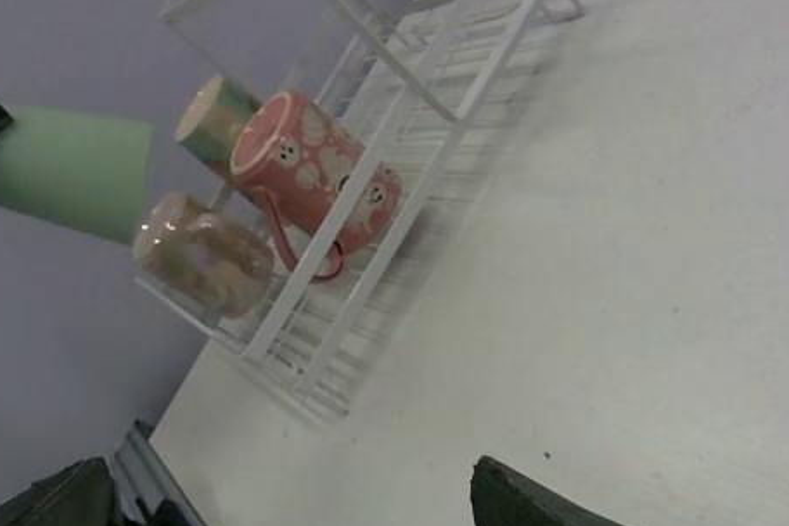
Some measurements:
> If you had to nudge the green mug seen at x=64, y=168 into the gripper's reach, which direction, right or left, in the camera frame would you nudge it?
right
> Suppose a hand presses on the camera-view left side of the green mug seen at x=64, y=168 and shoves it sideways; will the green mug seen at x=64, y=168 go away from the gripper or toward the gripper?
toward the gripper
